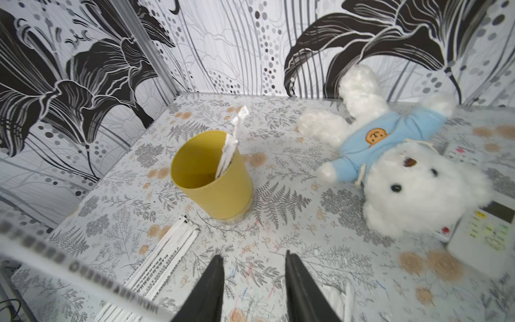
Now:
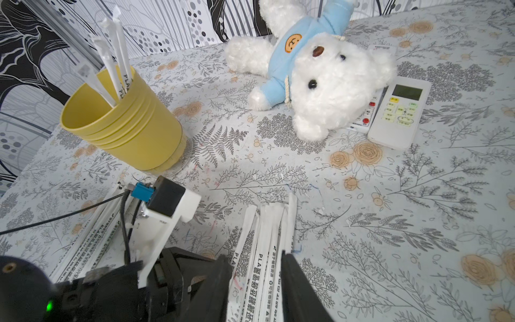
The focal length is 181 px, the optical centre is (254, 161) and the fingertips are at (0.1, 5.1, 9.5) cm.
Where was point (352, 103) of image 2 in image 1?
[439, 219]
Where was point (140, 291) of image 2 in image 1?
out of view
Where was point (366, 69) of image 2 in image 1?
[460, 191]
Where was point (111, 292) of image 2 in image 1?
out of view
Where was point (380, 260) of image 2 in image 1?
out of view
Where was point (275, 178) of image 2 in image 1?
[338, 261]
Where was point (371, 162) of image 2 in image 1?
[449, 278]
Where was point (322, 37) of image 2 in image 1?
[413, 148]
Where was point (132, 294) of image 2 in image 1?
out of view
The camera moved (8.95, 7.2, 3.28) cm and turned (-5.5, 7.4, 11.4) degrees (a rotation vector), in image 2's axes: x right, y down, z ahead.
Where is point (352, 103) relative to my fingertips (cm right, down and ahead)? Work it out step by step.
In image 1: (439, 219)
Lens distortion: small, but non-square pixels can throw off triangulation
Depth ≈ 23.7 cm
Right of the camera ≈ 12.8 cm
Down from the camera ≈ -7.1 cm
From the fingertips = (right, down, depth) - fingertips = (12.8, -7.1, 23.7) - (0.1, 5.1, 9.5) = (12.7, -12.2, 14.2) cm
Would the fingertips close on that exact spot? no
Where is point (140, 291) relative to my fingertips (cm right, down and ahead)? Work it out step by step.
In image 1: out of view, so can't triangulate
Depth ≈ 16.5 cm
Right of the camera ≈ -10.5 cm
Down from the camera ≈ 11.1 cm
From the fingertips = (right, down, depth) - fingertips = (-10.5, 11.1, 16.5) - (0.1, 5.1, 9.5) = (-10.6, 6.0, 7.0) cm
Would the fingertips close on that exact spot? no
